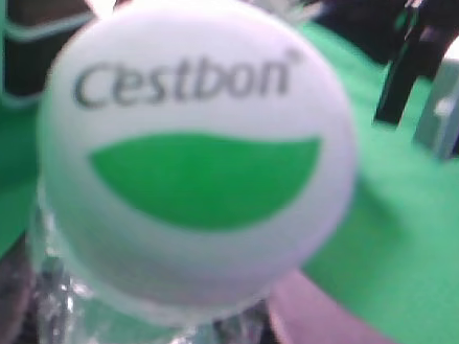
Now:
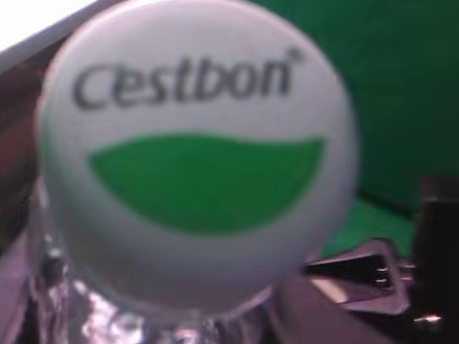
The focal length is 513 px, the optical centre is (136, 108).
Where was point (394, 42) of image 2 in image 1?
out of view
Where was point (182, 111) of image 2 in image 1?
moved
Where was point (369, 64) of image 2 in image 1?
out of view
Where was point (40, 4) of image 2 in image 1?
out of view
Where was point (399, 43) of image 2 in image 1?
out of view
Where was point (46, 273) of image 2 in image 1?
on the gripper
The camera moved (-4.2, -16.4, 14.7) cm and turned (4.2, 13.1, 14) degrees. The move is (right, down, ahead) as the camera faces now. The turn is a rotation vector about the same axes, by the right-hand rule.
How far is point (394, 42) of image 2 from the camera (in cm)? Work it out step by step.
Match in image 1: out of view, so can't triangulate
Depth by eye ≈ 52.8 cm
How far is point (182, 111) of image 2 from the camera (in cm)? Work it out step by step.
Match in image 1: it moved, so can't triangulate
Depth by eye ≈ 5.9 cm
